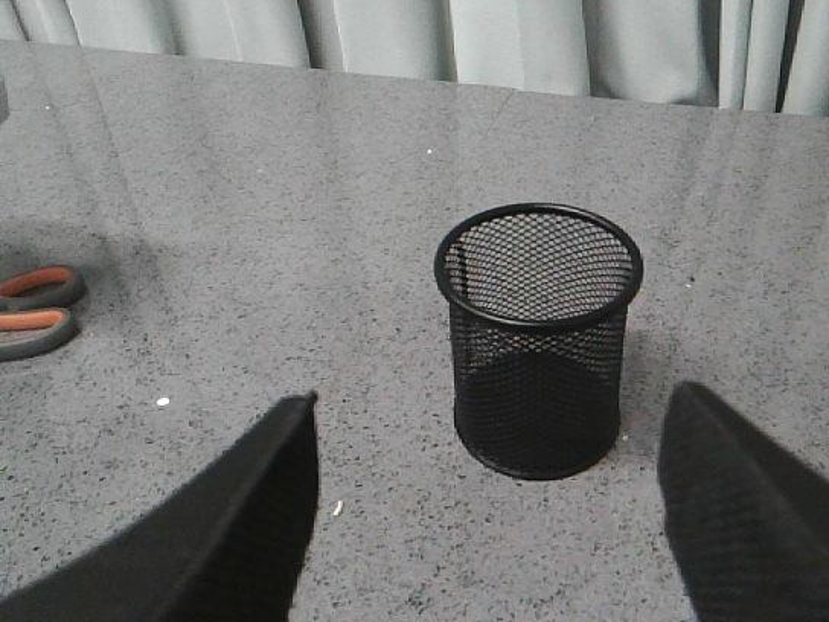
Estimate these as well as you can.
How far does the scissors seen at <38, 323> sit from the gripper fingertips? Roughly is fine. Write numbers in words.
four hundred five millimetres
